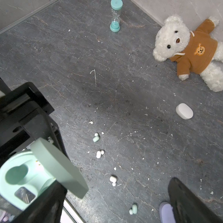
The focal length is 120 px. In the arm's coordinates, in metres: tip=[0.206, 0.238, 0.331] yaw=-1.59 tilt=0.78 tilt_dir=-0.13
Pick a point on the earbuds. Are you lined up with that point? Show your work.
Earbuds: at (96, 139)
Where the gripper would land if lowered straight down: (106, 161)
Offset right in the image ≈ -0.036 m
Offset up in the image ≈ 0.065 m
Image right, in the arm's axes = (cos(yaw), sin(yaw)) = (cos(-1.59), sin(-1.59)) = (-0.019, -1.000)
Image up, in the arm's axes = (-sin(yaw), cos(yaw)) = (1.000, -0.019)
Move = offset right * image right + offset up * image up = -0.036 * (-0.019, -1.000) + 0.065 * (1.000, -0.019) = (0.066, 0.035) m
Goal = tip + move = (0.206, 0.238) + (0.066, 0.035) = (0.272, 0.273) m
Distance to move = sqrt(0.066^2 + 0.035^2) = 0.075 m
Lined up (within 0.02 m)? 0.075 >= 0.02, so no
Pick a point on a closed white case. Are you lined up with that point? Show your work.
Closed white case: at (184, 112)
Where the gripper would land if lowered straight down: (106, 161)
Offset right in the image ≈ 0.273 m
Offset up in the image ≈ 0.154 m
Image right, in the arm's axes = (cos(yaw), sin(yaw)) = (cos(-1.59), sin(-1.59)) = (-0.019, -1.000)
Image up, in the arm's axes = (-sin(yaw), cos(yaw)) = (1.000, -0.019)
Move = offset right * image right + offset up * image up = 0.273 * (-0.019, -1.000) + 0.154 * (1.000, -0.019) = (0.149, -0.276) m
Goal = tip + move = (0.206, 0.238) + (0.149, -0.276) = (0.355, -0.038) m
Distance to move = sqrt(0.149^2 + (-0.276)^2) = 0.314 m
Lined up (within 0.02 m)? 0.314 >= 0.02, so no
